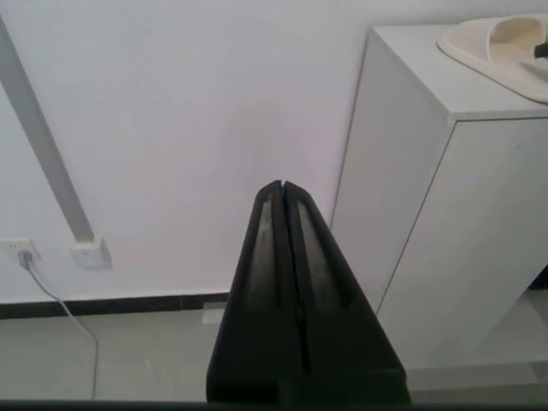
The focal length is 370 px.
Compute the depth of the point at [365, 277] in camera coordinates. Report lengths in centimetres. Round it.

75 centimetres.

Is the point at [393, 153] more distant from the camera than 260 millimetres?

Yep.

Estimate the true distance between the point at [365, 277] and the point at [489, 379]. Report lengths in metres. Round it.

0.63 metres.

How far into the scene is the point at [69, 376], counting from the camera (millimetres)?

1004 millimetres.

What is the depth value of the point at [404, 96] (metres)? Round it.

0.55 metres.

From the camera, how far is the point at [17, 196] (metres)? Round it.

0.82 metres.

